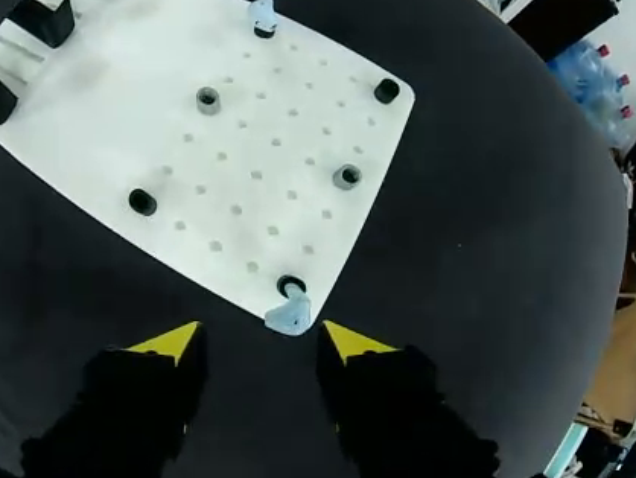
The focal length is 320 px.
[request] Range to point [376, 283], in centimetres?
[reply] 17.3 cm
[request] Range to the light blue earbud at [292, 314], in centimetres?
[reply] 12.4 cm
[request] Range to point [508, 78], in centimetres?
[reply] 21.9 cm
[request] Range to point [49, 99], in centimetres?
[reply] 12.3 cm
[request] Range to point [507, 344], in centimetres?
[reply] 19.9 cm
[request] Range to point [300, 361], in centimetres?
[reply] 16.0 cm
